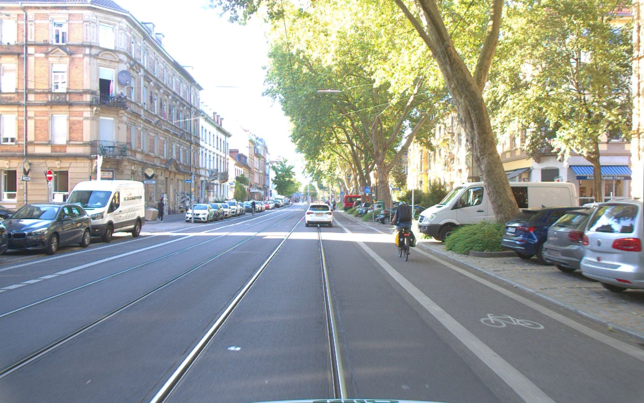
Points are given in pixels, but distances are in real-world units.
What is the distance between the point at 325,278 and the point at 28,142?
3660cm

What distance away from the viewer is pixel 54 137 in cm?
4010

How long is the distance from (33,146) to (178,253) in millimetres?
29215

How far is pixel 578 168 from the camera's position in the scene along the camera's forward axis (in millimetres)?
40654

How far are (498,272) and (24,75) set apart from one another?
39.4m

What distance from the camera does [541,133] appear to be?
34.0 metres

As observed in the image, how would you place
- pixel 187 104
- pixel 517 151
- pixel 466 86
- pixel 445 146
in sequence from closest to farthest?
pixel 466 86 → pixel 517 151 → pixel 187 104 → pixel 445 146

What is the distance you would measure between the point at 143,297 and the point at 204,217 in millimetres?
34517

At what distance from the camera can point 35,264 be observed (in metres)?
14.7

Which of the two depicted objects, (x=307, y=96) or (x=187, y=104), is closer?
(x=307, y=96)

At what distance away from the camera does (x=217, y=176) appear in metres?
77.0

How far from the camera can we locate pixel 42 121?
39955mm

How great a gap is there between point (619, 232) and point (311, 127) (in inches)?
1549

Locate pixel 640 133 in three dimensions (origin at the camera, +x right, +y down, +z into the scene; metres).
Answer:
(16.53, -3.25, 28.54)

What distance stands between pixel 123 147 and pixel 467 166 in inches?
1475

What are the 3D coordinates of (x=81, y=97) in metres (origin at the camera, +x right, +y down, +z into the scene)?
(-18.20, -7.10, 40.01)

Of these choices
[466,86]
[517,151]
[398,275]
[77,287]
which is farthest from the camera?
[517,151]

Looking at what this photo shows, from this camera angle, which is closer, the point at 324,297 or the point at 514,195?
the point at 324,297

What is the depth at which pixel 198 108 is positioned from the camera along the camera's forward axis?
6840 centimetres

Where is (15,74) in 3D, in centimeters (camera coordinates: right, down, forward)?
(-2315, -878, 4029)

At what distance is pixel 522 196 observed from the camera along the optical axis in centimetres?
2024

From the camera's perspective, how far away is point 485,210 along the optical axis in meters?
20.3

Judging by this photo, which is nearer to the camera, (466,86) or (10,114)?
(466,86)
